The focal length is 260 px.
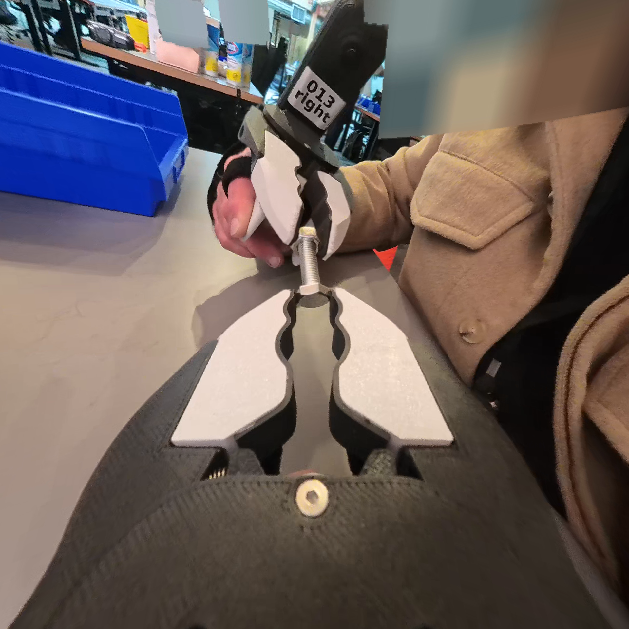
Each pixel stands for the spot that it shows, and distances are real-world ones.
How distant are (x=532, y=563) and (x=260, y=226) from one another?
0.22m

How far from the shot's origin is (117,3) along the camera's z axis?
409.3cm

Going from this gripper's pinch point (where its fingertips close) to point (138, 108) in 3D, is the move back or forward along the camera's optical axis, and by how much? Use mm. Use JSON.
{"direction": "forward", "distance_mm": 260}

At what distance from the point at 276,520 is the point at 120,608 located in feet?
0.08

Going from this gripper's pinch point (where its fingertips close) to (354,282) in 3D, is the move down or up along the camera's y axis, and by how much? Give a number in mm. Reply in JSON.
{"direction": "up", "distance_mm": 34}

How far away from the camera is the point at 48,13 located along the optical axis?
307.3 centimetres

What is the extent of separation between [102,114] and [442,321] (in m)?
0.56

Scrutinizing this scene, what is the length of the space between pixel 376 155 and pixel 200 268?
3228 mm

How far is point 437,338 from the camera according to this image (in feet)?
0.99

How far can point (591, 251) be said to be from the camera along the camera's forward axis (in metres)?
0.19

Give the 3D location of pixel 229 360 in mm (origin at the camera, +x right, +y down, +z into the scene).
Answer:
(-27, 15, 85)

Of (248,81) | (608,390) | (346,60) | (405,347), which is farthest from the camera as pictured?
(248,81)

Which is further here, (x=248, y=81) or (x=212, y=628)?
(x=248, y=81)

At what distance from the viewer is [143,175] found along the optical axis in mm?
296

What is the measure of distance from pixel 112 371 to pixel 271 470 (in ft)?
0.43

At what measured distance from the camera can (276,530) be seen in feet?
0.15

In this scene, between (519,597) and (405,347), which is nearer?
(519,597)

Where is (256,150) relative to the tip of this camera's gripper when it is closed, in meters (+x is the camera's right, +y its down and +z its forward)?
(-0.034, -0.087, 0.014)

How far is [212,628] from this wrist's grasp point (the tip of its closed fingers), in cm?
12.0

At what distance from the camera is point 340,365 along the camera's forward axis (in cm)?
8.3

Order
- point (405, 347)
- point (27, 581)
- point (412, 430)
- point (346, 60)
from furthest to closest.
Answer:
point (346, 60)
point (27, 581)
point (405, 347)
point (412, 430)

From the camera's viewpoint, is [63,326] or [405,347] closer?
[405,347]

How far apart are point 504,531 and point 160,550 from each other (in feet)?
0.20

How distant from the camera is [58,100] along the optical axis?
38.2 cm

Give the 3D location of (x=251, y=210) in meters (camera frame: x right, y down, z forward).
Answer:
(-0.043, -0.070, 0.177)

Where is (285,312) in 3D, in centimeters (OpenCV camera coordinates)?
(-1.2, -0.1, 11.0)

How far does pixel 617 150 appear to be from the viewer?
0.612 ft
